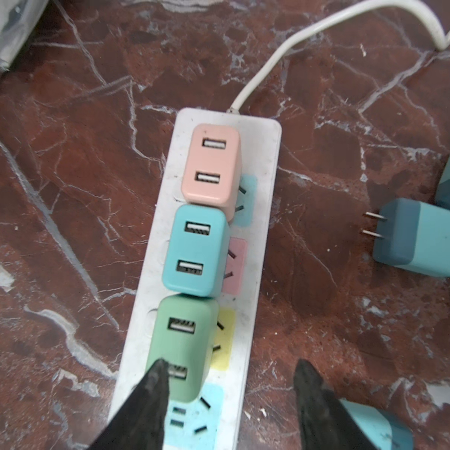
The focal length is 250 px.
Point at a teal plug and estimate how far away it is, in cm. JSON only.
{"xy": [421, 233], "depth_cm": 16.6}
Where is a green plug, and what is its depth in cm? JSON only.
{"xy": [183, 332], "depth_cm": 11.5}
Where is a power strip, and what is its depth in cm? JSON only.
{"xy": [209, 424], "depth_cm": 14.8}
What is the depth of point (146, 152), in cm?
21.8
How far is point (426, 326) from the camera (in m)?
0.179
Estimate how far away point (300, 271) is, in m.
0.191
